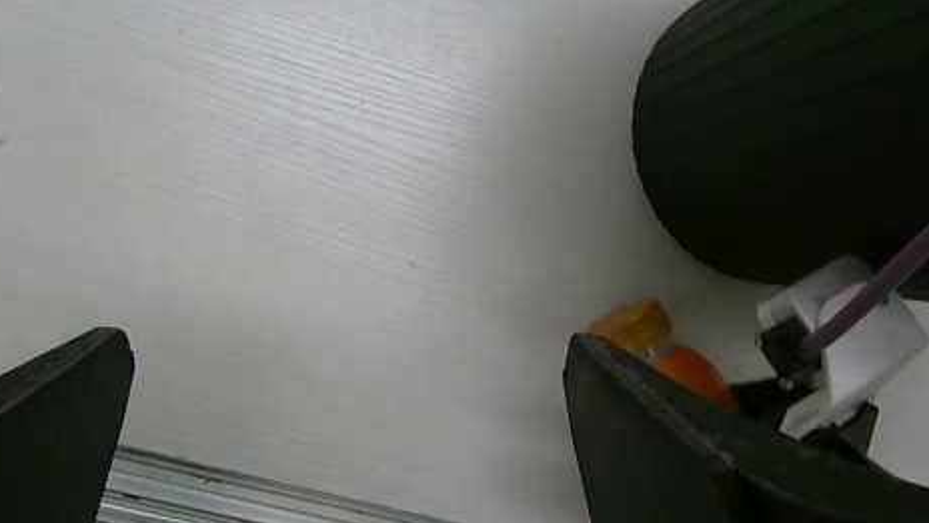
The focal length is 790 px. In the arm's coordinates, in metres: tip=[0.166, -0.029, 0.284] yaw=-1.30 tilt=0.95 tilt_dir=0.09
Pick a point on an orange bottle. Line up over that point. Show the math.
Orange bottle: at (637, 327)
Spot straight below the gripper: (242, 314)
Gap right in the picture ≈ 0.214 m
Gap up in the picture ≈ -0.008 m
Picture right, in the arm's axes = (cos(yaw), sin(yaw)) = (cos(-1.30), sin(-1.30)) = (0.267, -0.964)
Picture up, in the arm's axes = (-sin(yaw), cos(yaw)) = (0.964, 0.267)
Move = gap right × picture right + gap up × picture up = 0.214 × (0.267, -0.964) + (-0.008) × (0.964, 0.267) = (0.049, -0.208) m
Target = tip + move = (0.166, -0.029) + (0.049, -0.208) = (0.215, -0.237) m
Length of the move = √(0.049² + (-0.208)²) = 0.214 m
Lined up already (within 0.02 m)? 0.214 ≥ 0.02, so no
